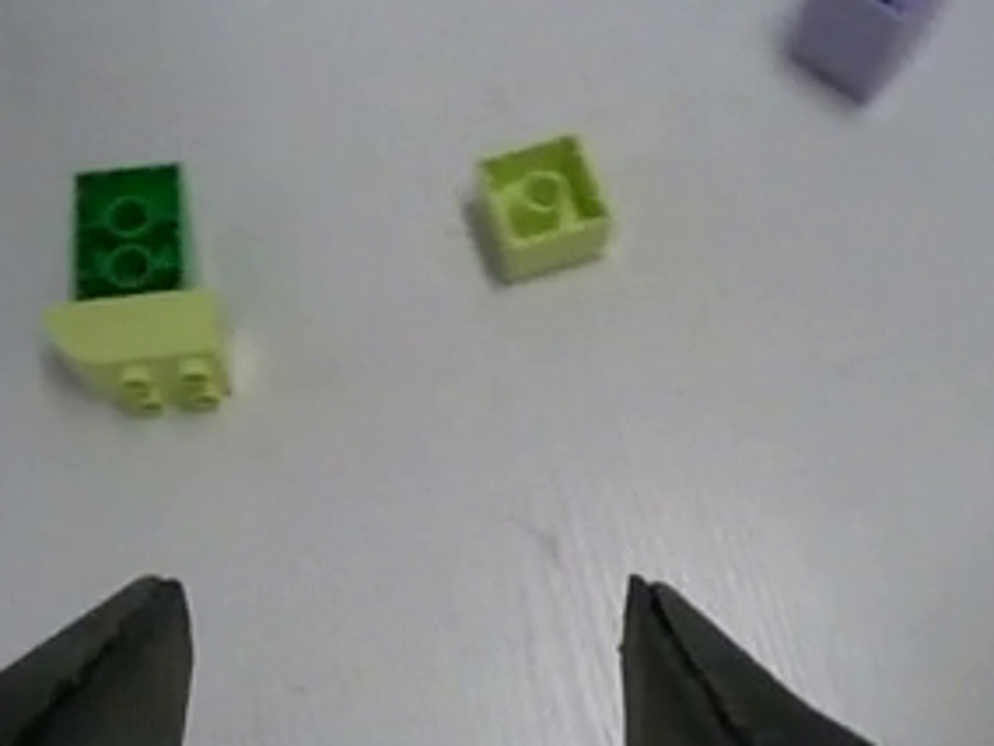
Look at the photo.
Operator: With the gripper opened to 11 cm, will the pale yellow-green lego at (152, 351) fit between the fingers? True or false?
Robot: true
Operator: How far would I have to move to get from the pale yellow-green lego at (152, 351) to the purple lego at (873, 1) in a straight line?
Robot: ~22.9 cm
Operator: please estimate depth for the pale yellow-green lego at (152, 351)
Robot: 37.0 cm from the camera.
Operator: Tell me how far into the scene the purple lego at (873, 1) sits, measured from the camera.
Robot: 39.5 cm or so.
